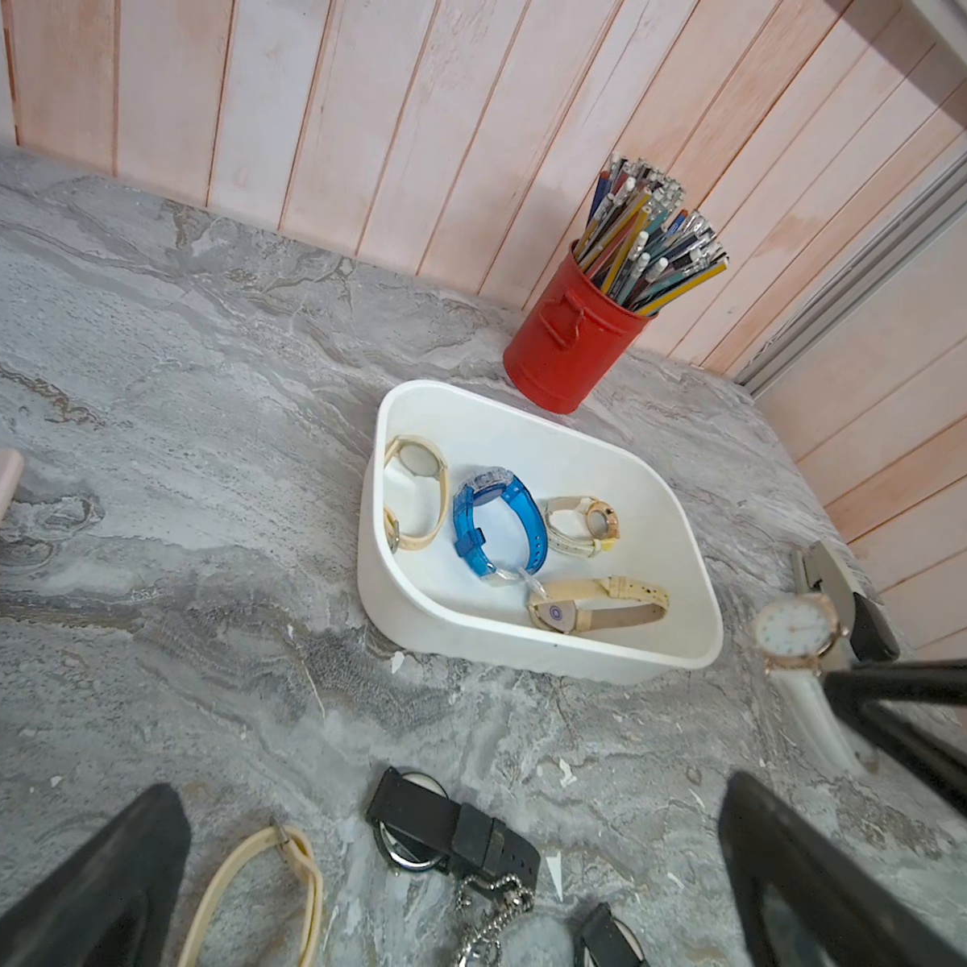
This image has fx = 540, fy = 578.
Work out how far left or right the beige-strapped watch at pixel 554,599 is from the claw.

0.066 meters to the right

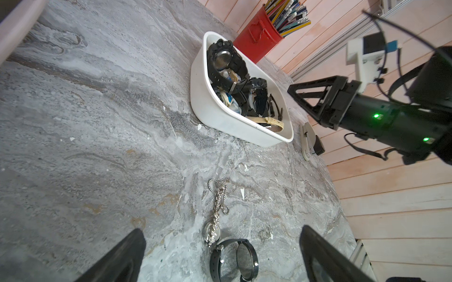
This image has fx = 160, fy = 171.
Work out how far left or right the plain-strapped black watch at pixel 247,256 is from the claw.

0.033 meters to the right

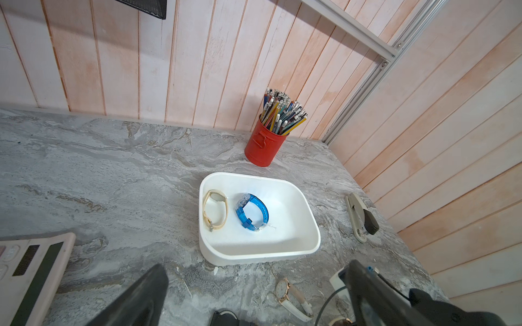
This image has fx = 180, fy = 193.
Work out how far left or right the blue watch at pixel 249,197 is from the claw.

0.016 meters to the left

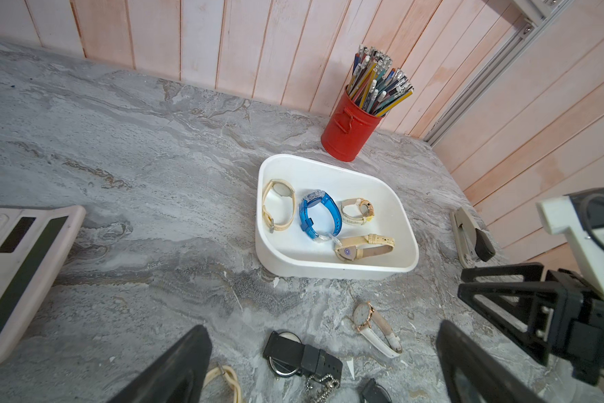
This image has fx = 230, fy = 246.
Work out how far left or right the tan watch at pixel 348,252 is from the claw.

0.038 meters to the right

